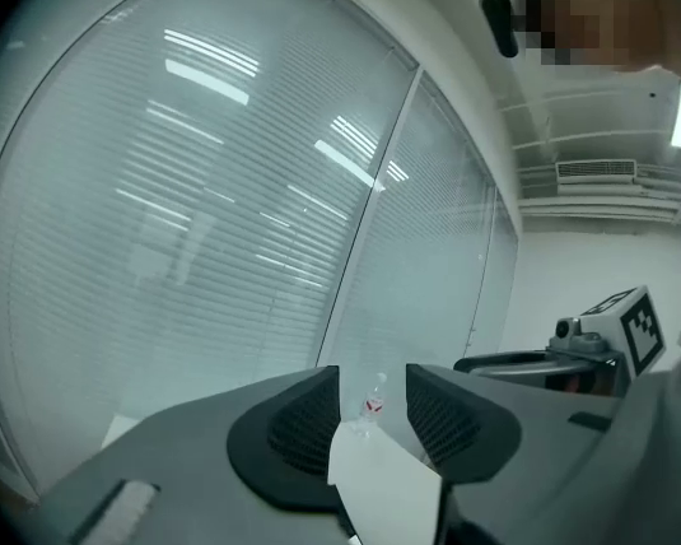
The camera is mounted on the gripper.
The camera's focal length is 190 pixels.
Which one is closer to the lens, the surface at 400,145 or the surface at 463,237, in this image?
the surface at 400,145

Find the distance between the surface at 512,213 and the camera. Roughly is fine.
roughly 1.6 m

Depth check: which is nearer the camera, the surface at 500,279 or the surface at 233,218?
the surface at 233,218

The surface at 536,343 to the surface at 500,279, how far? Roughly is fine.
roughly 0.9 m

Under 0.73 m from the camera, the surface at 502,348?
nope

Please determine how far apart the surface at 233,218 and the surface at 463,237 are. Roughly is fine.
roughly 1.1 m

How far back from the lens is the surface at 536,343? Roughly is fine.
roughly 1.4 m

